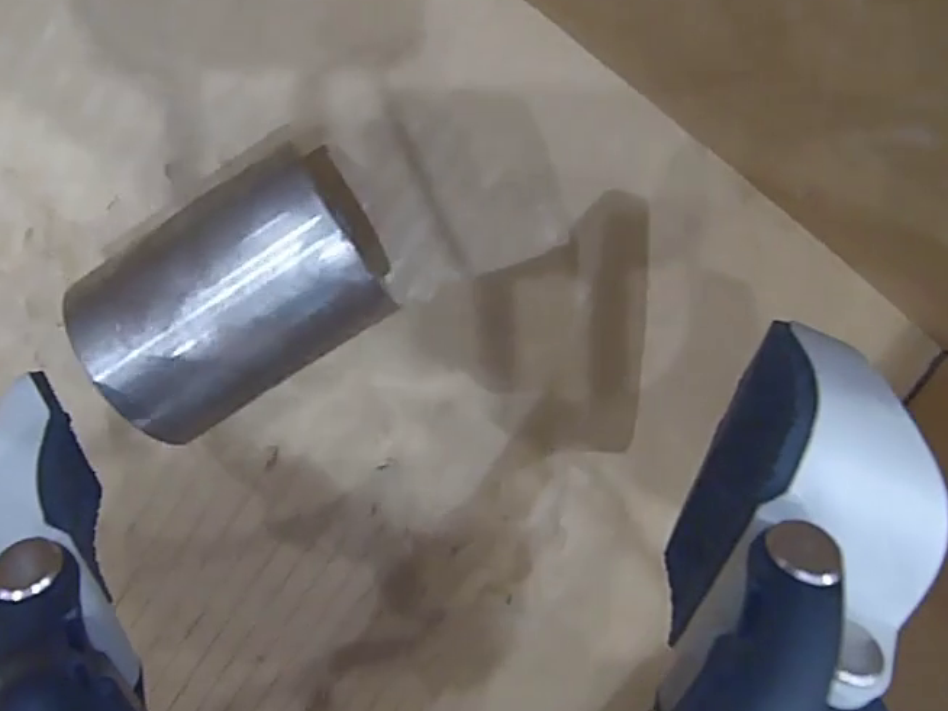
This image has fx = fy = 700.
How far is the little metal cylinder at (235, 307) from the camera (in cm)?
12.7
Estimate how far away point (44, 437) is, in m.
0.097
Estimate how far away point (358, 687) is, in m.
0.189
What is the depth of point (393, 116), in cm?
15.0
